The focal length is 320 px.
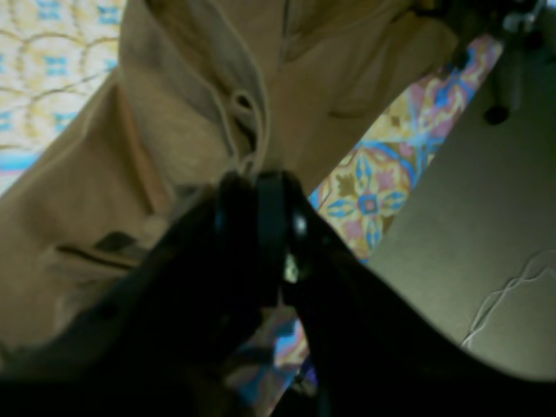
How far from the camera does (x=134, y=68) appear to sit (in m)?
0.150

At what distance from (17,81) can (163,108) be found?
3.04 inches

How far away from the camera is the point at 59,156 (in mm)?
144

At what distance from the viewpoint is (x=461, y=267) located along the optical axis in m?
1.221

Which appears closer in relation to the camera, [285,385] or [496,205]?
[285,385]

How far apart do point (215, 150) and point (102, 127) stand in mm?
55

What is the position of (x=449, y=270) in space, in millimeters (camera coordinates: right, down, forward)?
(634, 231, 1202)

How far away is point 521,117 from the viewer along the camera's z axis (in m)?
1.331

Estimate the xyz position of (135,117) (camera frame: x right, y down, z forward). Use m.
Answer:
(-0.071, -0.045, 0.152)

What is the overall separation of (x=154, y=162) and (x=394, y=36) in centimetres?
16.2

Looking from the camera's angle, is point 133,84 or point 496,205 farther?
point 496,205

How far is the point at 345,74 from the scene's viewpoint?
18.3 cm

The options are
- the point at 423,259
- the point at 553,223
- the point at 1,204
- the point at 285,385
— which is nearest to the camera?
the point at 1,204

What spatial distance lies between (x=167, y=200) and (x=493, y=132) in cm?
147.2

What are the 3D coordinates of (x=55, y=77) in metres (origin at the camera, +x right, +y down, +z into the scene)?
(-0.116, -0.069, 0.157)

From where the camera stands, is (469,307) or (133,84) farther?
(469,307)

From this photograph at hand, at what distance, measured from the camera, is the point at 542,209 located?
4.514 ft

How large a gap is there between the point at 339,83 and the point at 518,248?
1498 millimetres

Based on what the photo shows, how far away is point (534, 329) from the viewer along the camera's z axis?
1.363m

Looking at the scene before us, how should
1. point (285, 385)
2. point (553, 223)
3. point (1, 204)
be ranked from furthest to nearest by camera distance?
point (553, 223) > point (285, 385) > point (1, 204)

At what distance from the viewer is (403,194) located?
23.1 cm

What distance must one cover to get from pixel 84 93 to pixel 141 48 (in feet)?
0.135

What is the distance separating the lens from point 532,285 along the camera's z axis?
1.356 metres
